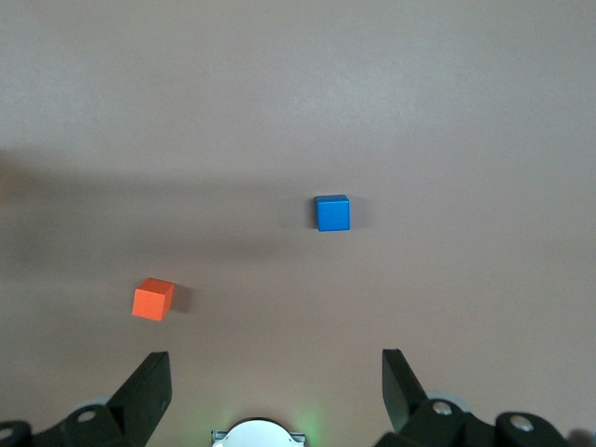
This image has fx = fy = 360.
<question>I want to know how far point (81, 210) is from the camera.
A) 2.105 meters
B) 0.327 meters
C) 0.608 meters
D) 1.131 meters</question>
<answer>C</answer>
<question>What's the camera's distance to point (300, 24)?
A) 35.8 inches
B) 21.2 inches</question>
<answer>B</answer>
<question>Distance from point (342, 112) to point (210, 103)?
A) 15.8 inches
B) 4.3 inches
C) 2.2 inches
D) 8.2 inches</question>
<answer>D</answer>
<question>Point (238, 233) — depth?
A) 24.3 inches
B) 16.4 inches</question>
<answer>A</answer>
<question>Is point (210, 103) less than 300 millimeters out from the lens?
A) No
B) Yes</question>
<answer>A</answer>
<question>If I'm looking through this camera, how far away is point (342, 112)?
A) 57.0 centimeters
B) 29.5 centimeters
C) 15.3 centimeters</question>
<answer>A</answer>
